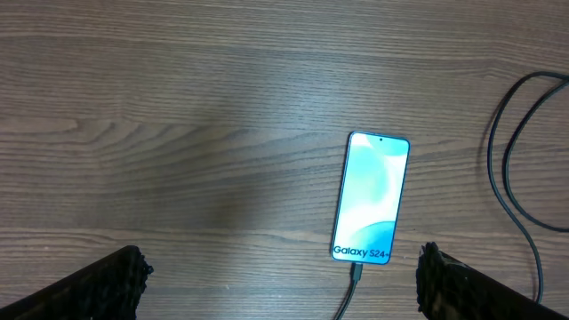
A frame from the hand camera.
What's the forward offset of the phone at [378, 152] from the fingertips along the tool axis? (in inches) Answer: 9.5 inches
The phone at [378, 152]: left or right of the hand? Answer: Right
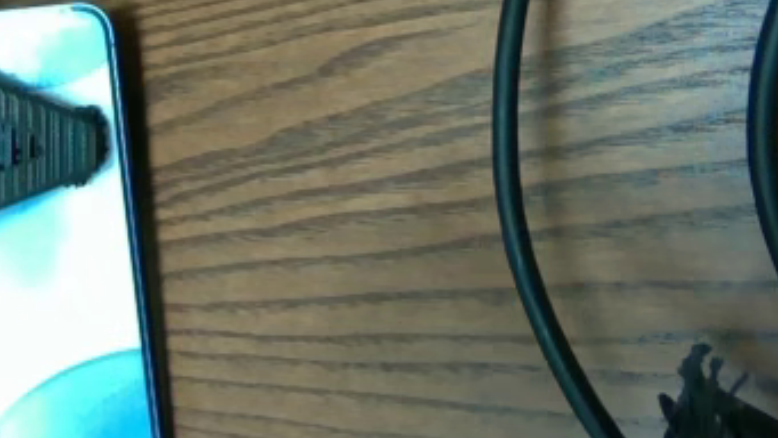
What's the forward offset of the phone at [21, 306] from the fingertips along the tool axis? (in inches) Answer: 4.1 inches
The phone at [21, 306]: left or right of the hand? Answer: Left
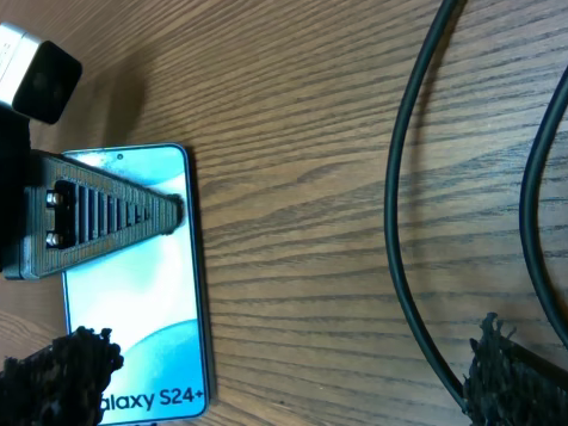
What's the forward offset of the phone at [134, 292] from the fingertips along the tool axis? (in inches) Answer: 4.2 inches
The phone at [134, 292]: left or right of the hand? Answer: Left
